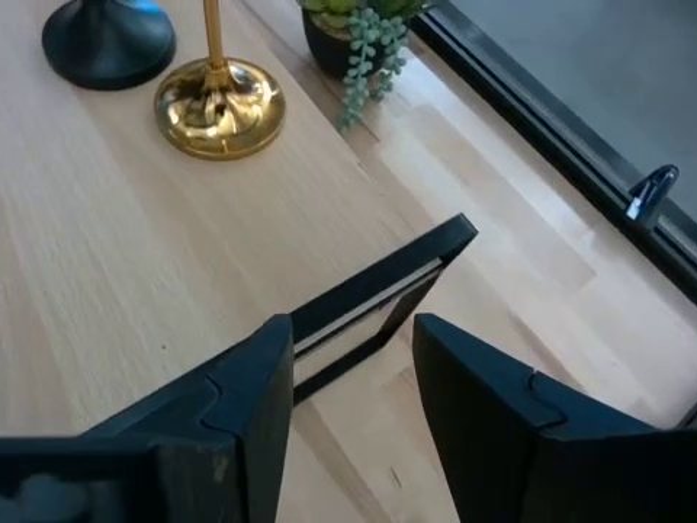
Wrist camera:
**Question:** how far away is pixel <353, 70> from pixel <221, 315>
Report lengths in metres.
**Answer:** 0.295

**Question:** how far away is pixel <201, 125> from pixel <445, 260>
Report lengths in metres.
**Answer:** 0.132

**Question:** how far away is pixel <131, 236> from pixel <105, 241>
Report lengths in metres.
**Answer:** 0.011

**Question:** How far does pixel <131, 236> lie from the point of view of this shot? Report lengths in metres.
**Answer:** 0.204

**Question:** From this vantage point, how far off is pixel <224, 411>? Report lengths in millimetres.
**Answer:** 62

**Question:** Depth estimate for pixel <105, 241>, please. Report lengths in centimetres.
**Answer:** 20.1

